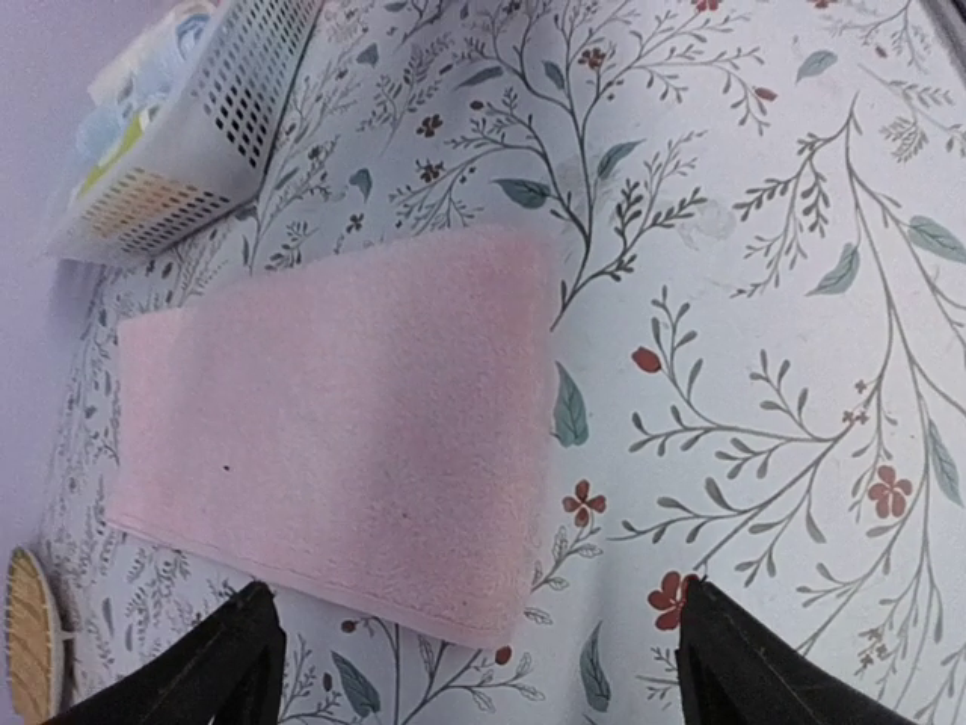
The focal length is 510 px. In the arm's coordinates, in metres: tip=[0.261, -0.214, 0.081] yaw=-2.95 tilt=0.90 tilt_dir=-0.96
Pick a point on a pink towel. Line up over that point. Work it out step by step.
Pink towel: pixel (337, 422)
Where the gripper would land: (586, 580)
Gap right in the image ~ -0.102 m
Gap up in the image ~ 0.064 m
Image right, in the arm's axes = (cos(yaw), sin(yaw)) = (cos(-2.95), sin(-2.95)) = (-0.982, -0.190)
Image up, in the arm's axes = (-sin(yaw), cos(yaw)) = (0.190, -0.982)
Move = gap right * image right + gap up * image up = -0.102 * (-0.982, -0.190) + 0.064 * (0.190, -0.982) = (0.112, -0.043) m
Goal = tip + move = (0.261, -0.214) + (0.112, -0.043) = (0.373, -0.257) m
Distance to move = sqrt(0.112**2 + (-0.043)**2) = 0.120 m
Lined up before the move (within 0.02 m)? 0.120 >= 0.02, so no
